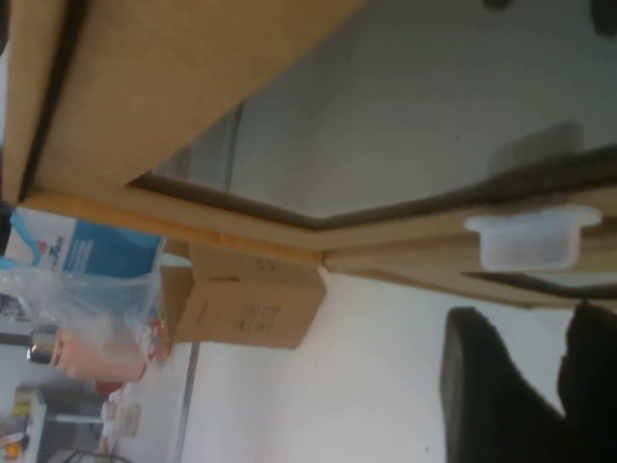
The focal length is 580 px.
Is the spot at pixel (x=132, y=139) less than 300 millimeters away from where the picture was taken? (yes/no)
yes
I'm trying to figure out if the spot at pixel (x=235, y=322) or the spot at pixel (x=419, y=43) is closer to the camera. Which?
the spot at pixel (x=419, y=43)
How much distance separates the camera from the spot at pixel (x=549, y=246)? Give it in millimetres.
141 millimeters
